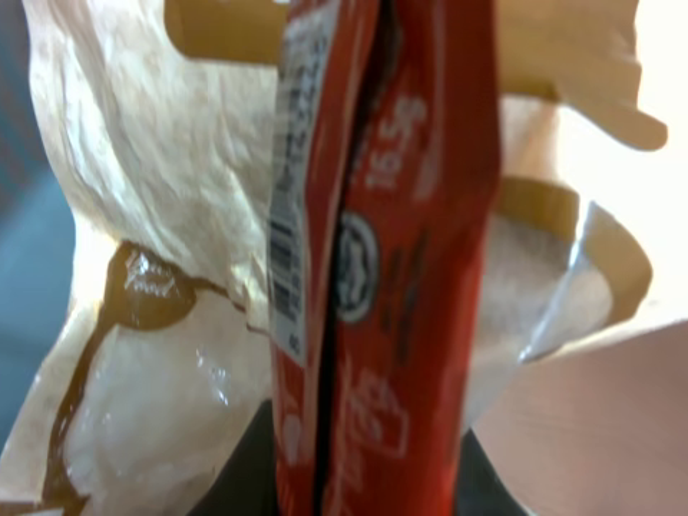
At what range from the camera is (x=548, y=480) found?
543mm

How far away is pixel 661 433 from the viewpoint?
0.60 m

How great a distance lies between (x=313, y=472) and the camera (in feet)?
0.21

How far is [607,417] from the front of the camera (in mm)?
592

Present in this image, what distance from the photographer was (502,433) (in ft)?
1.81

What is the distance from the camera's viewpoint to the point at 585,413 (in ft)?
1.93

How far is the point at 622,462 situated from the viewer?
0.57m

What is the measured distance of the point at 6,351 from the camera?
1.441 feet
